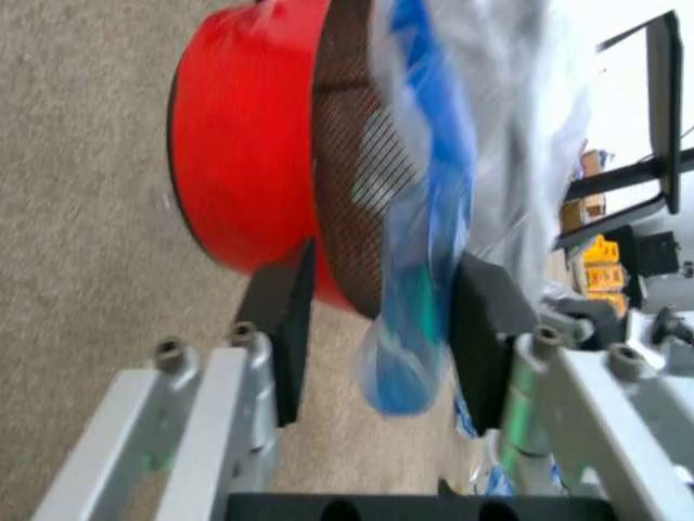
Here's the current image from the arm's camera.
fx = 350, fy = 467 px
Prompt: By what amount is the point at x=105, y=263 deeper than the point at x=43, y=366?
Response: about 4.9 centimeters

Prompt: Relative to the camera, is the point at x=154, y=97 nearer than the point at x=52, y=303? True or false?
Response: false

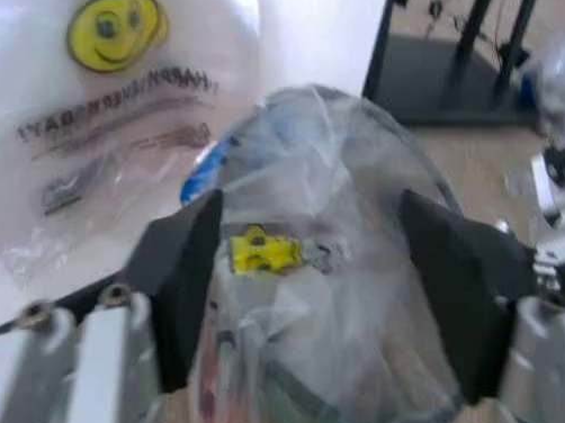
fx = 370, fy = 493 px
Prompt: By what amount is the point at x=239, y=108 deeper than the point at x=17, y=260?
Response: about 10.6 centimeters

Prompt: Relative to the camera, is the point at x=414, y=90 nearer than the point at x=135, y=170? True or false?
Response: false

